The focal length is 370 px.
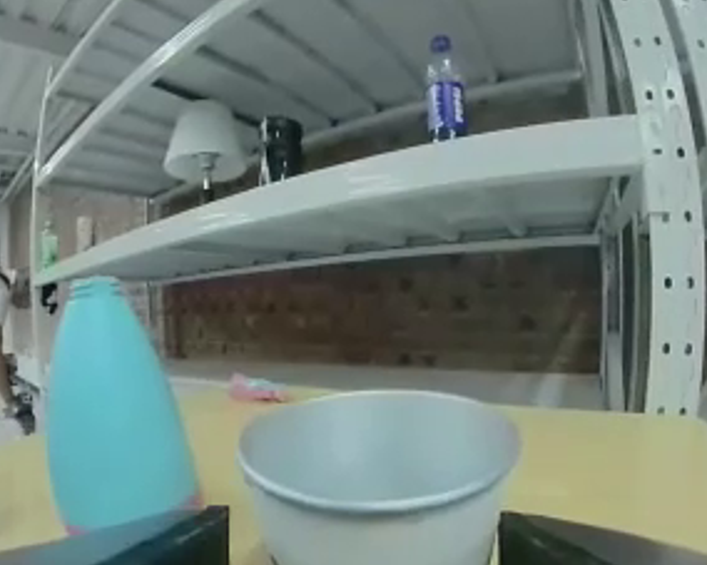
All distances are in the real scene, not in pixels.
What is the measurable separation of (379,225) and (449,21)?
1.532 ft

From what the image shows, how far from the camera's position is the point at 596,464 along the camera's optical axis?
8.70 inches

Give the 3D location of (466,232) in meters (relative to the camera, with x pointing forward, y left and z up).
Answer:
(0.941, -0.287, 0.130)

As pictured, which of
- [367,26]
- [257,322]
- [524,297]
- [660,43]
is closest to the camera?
[660,43]

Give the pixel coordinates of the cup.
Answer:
(377, 546)

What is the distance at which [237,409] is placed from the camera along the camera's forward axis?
1.351 feet

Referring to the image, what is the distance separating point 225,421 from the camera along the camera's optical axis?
368 mm

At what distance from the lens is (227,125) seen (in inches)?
36.79

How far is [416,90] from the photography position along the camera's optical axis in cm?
98.9

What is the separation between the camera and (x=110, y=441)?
153 millimetres

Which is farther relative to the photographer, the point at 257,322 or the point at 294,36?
the point at 257,322

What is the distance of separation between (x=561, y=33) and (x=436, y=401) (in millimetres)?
939

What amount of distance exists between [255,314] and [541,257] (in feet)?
3.475

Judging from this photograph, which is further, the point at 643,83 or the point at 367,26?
the point at 367,26

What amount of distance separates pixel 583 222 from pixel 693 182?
49.0cm

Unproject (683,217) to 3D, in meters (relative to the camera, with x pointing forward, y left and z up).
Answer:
(0.271, -0.290, 0.065)

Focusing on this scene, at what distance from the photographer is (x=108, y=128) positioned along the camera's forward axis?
100.8 cm

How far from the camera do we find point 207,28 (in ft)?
2.139
